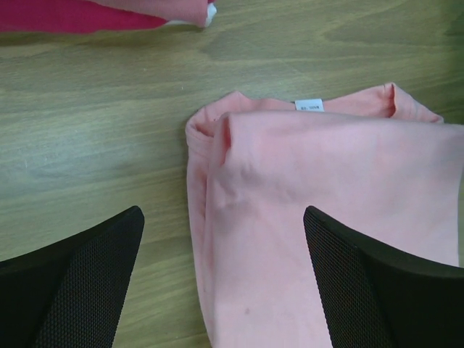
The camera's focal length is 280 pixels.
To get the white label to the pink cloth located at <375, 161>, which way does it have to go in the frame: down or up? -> down
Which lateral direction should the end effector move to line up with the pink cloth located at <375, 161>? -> right
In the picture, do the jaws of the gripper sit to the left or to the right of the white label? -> left
